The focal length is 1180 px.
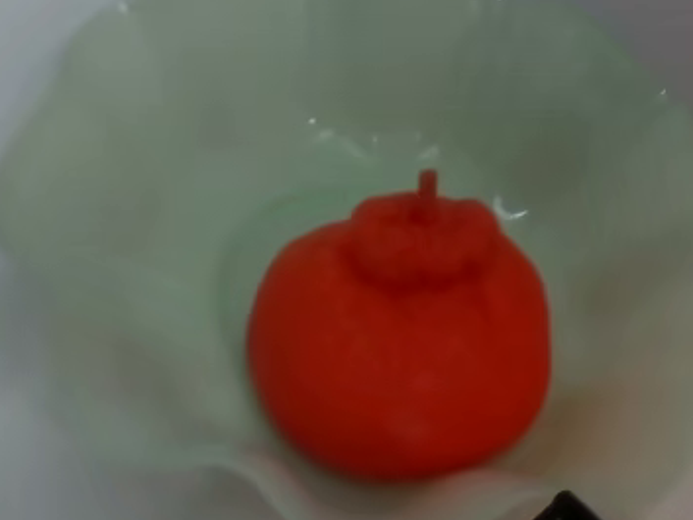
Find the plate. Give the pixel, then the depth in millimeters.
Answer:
(87, 183), 348 millimeters

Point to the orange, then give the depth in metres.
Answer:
(399, 340), 0.312 metres

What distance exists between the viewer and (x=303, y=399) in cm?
32.0

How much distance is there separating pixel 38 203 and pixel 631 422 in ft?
0.581

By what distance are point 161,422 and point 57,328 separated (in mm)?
41

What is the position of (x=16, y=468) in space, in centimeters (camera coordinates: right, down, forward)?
(-9.2, 5.8, 33.5)

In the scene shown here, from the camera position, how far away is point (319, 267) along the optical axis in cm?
31.8

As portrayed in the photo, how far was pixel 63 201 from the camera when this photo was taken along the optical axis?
33.7 centimetres

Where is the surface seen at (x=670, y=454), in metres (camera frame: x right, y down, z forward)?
(0.089, 0.053, 0.330)

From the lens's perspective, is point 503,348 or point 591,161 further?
point 591,161

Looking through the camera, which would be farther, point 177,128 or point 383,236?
point 177,128

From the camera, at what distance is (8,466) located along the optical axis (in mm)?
335

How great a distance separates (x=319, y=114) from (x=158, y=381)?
0.369ft

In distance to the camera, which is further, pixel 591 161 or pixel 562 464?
pixel 591 161

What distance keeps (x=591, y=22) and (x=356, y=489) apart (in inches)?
6.73

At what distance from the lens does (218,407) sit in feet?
1.161

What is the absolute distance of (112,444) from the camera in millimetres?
343

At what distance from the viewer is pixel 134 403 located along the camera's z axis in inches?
13.87

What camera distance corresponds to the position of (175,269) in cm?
37.4
